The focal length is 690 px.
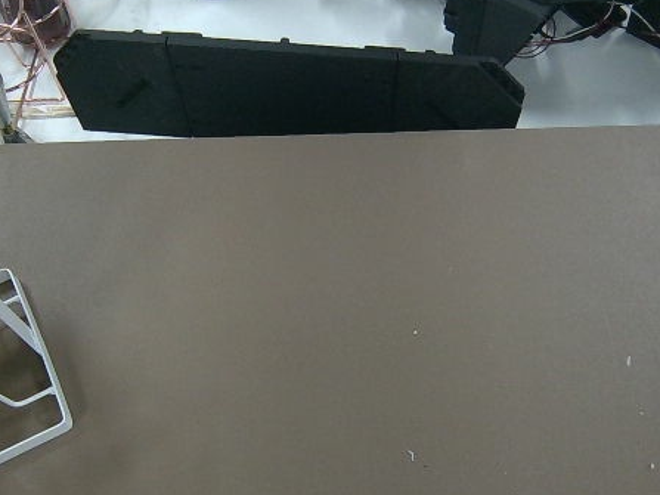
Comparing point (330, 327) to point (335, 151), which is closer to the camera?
point (330, 327)

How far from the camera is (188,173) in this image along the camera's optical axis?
0.549m

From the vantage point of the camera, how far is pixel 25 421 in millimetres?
451

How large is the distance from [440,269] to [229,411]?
183 mm

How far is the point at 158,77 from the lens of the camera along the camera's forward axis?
1.917ft

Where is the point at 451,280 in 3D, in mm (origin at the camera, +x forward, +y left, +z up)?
(501, -88, -24)

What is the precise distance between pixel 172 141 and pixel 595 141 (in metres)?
0.343

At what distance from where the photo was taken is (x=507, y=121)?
1.920ft

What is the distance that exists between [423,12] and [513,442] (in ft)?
1.681

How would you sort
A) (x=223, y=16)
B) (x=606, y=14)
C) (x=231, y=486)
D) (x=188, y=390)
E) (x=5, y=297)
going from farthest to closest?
(x=223, y=16) > (x=606, y=14) > (x=5, y=297) > (x=188, y=390) > (x=231, y=486)

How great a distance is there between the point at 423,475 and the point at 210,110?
0.359m

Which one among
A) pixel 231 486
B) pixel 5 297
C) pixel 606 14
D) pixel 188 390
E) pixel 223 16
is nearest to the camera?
pixel 231 486

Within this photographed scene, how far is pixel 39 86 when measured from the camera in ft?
2.347

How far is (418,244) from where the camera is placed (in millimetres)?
515

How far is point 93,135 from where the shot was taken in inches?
26.67

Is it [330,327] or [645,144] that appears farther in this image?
[645,144]

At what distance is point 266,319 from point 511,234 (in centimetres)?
19.5

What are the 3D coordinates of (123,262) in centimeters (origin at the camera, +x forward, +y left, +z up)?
(51.0, 15.3, -1.1)

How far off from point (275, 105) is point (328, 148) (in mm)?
71

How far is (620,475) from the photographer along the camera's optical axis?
431 mm

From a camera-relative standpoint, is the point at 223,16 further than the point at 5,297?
Yes

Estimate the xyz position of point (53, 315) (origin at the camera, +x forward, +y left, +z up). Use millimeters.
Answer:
(489, 197, -49)

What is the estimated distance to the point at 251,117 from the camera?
0.611 meters
